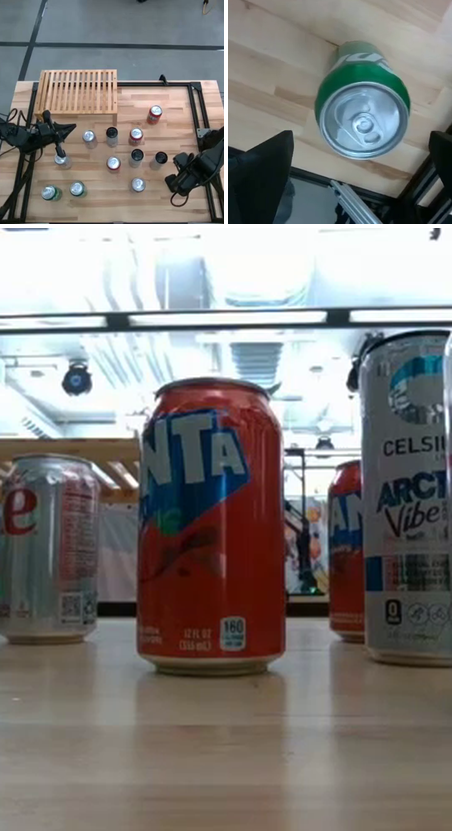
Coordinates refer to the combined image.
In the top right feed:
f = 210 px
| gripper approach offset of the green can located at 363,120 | 2 centimeters |
